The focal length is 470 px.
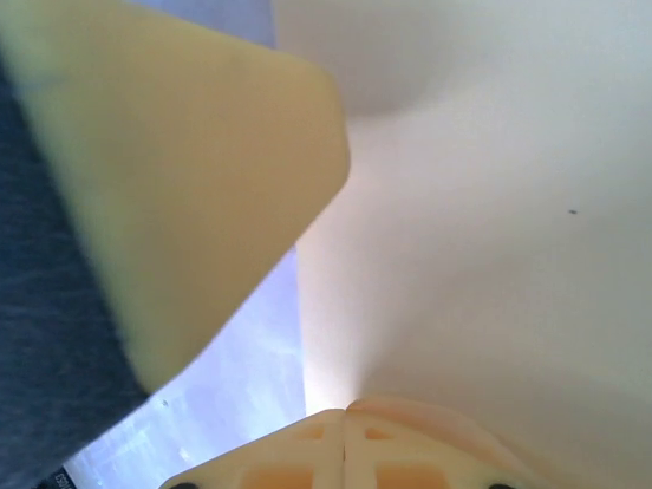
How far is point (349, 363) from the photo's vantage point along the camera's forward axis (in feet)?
0.315

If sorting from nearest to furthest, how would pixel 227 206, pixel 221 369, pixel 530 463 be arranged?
1. pixel 227 206
2. pixel 530 463
3. pixel 221 369

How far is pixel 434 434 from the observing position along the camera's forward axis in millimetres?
84

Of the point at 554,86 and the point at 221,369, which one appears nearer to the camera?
the point at 554,86

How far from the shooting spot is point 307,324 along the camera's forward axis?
0.103 metres

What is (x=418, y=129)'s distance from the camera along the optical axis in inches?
2.87

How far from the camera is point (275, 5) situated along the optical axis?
89mm

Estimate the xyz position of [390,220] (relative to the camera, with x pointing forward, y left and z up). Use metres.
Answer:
(0.081, -0.011, 0.004)

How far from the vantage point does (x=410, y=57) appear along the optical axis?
7.1 centimetres

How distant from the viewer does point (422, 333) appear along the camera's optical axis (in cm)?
8.1

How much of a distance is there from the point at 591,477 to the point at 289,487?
0.147 feet

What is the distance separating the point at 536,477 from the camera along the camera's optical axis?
0.071m

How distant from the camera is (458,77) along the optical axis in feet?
0.218

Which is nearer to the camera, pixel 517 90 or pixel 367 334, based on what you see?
pixel 517 90

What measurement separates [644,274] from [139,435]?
208 millimetres

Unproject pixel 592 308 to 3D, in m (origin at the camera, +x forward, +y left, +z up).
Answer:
(0.060, -0.035, -0.009)

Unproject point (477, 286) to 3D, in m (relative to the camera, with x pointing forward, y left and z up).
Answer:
(0.071, -0.024, -0.007)

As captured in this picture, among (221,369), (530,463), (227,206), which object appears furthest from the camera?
(221,369)

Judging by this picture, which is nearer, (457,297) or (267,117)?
(267,117)

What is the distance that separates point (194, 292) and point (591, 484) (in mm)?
63

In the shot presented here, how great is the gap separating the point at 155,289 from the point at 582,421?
0.060m
